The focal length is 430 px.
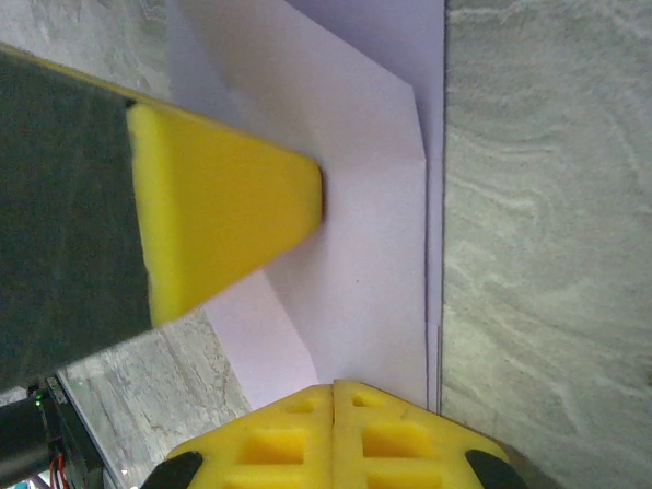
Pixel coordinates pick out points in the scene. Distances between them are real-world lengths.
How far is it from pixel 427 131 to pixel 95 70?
0.175 metres

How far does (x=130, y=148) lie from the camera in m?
0.062

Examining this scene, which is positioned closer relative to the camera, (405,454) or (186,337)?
(405,454)

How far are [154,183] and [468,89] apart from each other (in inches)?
1.96

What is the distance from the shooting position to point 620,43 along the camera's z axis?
0.050 metres

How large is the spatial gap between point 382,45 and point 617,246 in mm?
50

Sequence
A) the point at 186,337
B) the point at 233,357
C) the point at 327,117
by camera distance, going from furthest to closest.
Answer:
the point at 186,337
the point at 233,357
the point at 327,117

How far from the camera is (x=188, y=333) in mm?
155

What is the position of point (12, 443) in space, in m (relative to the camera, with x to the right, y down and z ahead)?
(-0.239, 0.152, 0.326)

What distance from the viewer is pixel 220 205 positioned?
71 mm

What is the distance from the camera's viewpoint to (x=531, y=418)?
65mm

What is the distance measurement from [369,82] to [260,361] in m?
0.081

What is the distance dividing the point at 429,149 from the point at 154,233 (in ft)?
0.152

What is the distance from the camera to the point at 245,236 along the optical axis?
76 millimetres

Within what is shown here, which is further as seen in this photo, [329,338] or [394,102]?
[329,338]

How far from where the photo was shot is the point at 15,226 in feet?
0.204

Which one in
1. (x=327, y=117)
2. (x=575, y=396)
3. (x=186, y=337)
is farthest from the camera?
(x=186, y=337)

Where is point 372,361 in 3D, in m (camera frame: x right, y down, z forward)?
(0.010, 0.024, 0.089)

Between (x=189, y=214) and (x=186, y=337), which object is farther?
(x=186, y=337)

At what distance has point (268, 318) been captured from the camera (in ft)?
0.378

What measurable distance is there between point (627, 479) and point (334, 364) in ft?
0.186

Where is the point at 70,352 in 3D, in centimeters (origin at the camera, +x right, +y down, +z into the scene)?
(-4.1, 1.7, 6.9)

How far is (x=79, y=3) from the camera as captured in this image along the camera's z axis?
7.48 inches
